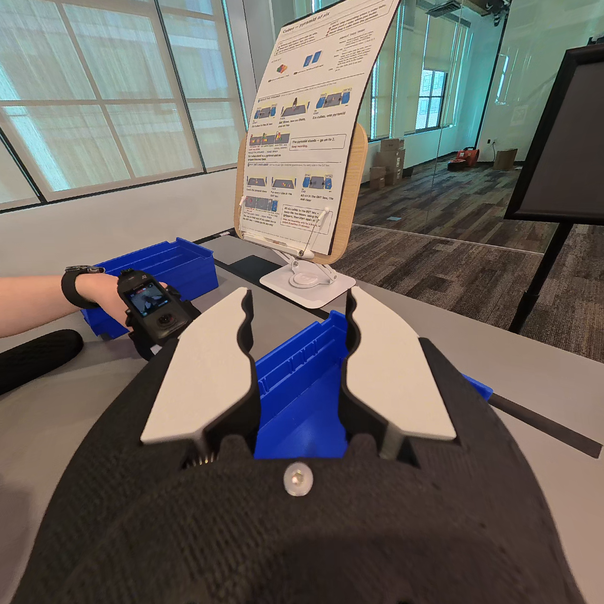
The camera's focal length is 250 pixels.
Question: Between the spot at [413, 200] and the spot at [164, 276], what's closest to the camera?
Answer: the spot at [164, 276]

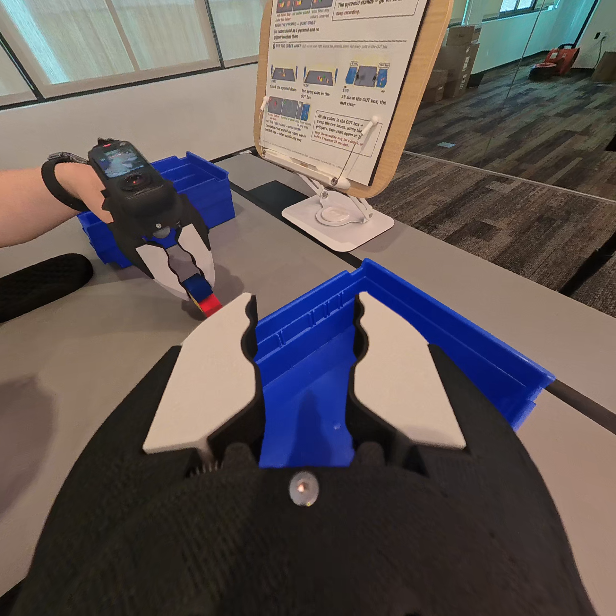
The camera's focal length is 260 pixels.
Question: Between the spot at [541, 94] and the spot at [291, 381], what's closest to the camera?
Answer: the spot at [291, 381]

